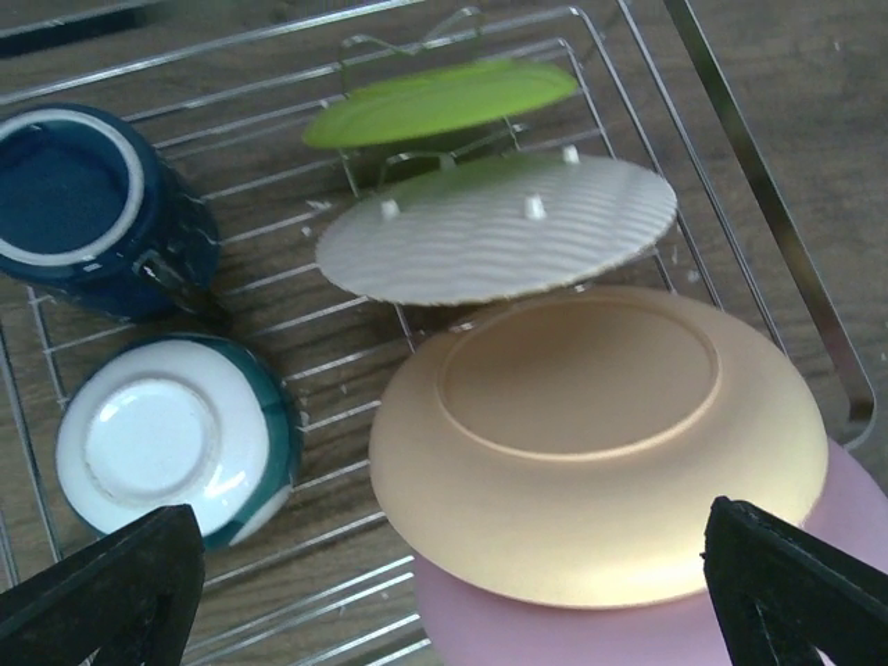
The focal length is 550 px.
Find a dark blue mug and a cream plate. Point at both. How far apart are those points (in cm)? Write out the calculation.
Dark blue mug: at (103, 228), depth ≈ 23.1 cm
Cream plate: at (557, 443), depth ≈ 20.3 cm
Gap across the image ≈ 20.7 cm
Depth gap = 23.1 - 20.3 = 2.8 cm
Distance = √(gap across the image² + depth gap²) = √(20.7² + 2.8²) = 20.9 cm
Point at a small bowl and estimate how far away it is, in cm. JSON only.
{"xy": [183, 422], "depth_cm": 24.1}
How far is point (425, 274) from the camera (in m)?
0.219
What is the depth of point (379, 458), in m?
0.231
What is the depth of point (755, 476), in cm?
18.4
